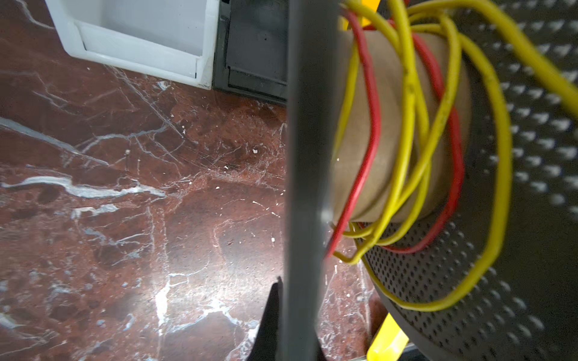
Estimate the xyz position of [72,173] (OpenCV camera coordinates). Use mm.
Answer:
(-213, -6, 200)

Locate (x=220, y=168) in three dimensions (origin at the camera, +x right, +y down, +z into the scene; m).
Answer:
(-0.083, -0.013, 0.252)

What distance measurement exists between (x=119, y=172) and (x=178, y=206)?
6.6cm

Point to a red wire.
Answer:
(376, 125)

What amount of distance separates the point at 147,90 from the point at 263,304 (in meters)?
0.28

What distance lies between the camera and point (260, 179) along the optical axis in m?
0.27

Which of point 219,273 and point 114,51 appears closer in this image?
point 114,51

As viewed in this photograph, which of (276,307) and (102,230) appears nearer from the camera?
(276,307)

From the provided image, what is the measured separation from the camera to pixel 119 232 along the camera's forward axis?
0.700 feet

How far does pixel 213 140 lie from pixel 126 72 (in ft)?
0.35

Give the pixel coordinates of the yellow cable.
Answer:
(409, 93)

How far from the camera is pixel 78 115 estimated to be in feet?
0.66

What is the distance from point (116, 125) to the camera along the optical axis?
21.4 cm

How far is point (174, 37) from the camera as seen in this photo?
0.23m

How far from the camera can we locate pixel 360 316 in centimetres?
32.9

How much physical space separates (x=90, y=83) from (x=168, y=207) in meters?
0.14

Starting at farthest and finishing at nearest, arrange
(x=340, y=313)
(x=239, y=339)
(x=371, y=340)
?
1. (x=371, y=340)
2. (x=340, y=313)
3. (x=239, y=339)

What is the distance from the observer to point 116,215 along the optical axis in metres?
0.21

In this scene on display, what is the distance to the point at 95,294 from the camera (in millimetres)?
205
